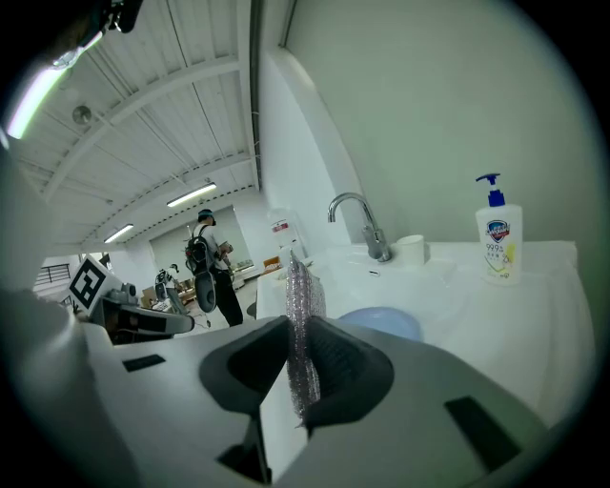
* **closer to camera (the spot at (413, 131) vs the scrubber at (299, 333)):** The scrubber at (299, 333).
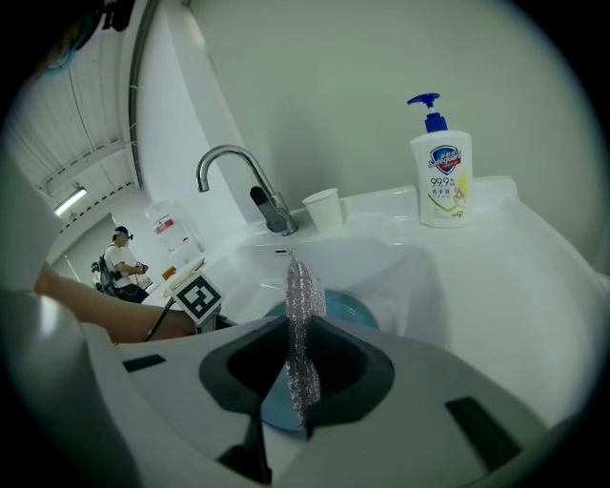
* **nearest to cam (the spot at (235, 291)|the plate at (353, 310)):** The plate at (353, 310).
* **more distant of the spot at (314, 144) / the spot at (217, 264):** The spot at (217, 264).
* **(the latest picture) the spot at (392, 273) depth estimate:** 21.7 cm.
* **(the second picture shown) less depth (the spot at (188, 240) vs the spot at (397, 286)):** The spot at (397, 286).
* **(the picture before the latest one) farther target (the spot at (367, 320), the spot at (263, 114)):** The spot at (263, 114).
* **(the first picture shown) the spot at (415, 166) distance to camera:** 40.4 cm.
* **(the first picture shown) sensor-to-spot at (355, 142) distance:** 62.0 cm.
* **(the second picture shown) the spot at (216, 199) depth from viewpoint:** 59.1 cm.
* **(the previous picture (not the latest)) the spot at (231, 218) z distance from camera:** 375.3 cm.
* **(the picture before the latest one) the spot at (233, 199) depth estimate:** 369.0 cm.
